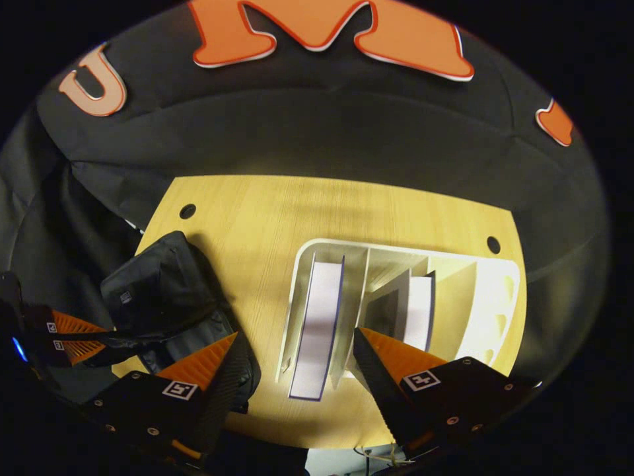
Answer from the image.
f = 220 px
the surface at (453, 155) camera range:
33.2 cm
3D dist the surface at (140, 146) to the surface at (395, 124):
61.3 cm
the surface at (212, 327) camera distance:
33.8 cm
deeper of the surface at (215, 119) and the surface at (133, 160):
The surface at (133, 160)
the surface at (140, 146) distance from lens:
37.3 cm
